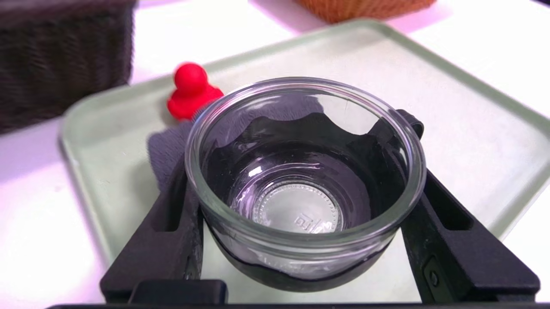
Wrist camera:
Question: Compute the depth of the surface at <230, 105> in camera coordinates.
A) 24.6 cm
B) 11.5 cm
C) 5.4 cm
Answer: B) 11.5 cm

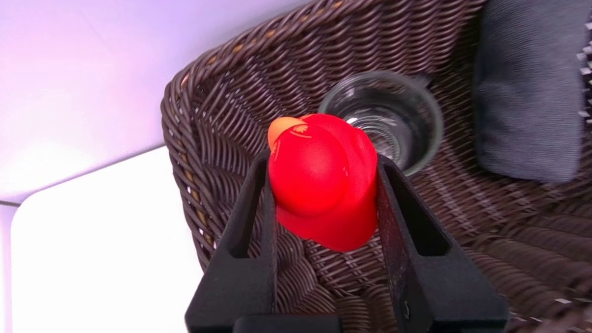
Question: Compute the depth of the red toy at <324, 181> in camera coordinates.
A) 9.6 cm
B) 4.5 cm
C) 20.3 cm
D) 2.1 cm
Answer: A) 9.6 cm

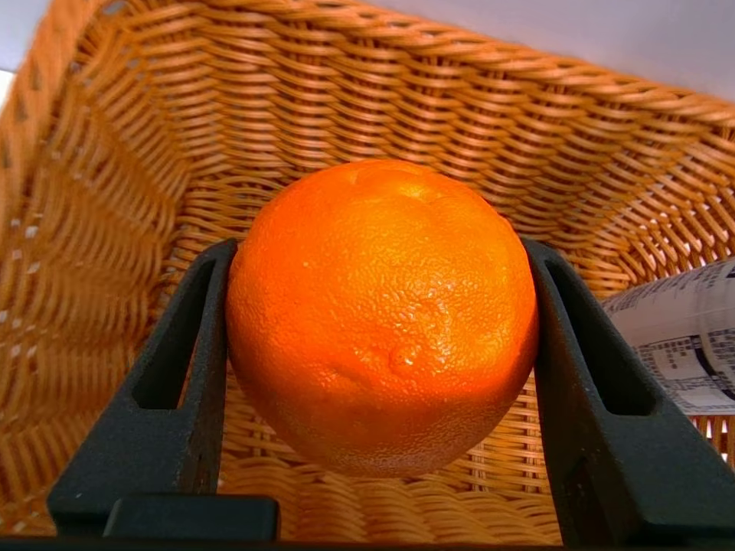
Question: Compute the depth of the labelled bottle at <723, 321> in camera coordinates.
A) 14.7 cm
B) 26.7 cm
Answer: A) 14.7 cm

